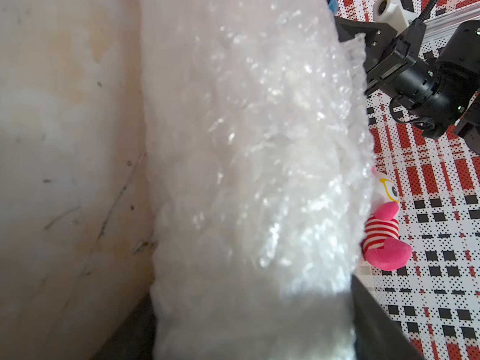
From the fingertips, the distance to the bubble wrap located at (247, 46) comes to 3.2 inches.
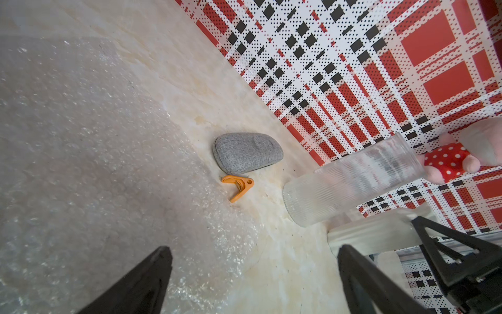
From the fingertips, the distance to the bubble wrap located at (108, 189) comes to 5.5 inches.
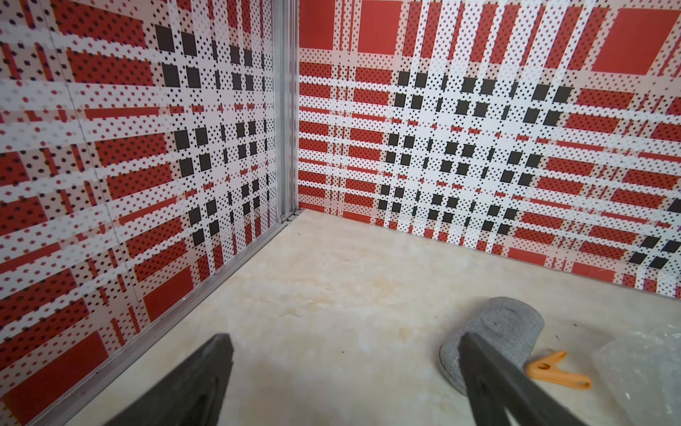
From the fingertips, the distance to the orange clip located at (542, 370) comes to 10.9 inches.
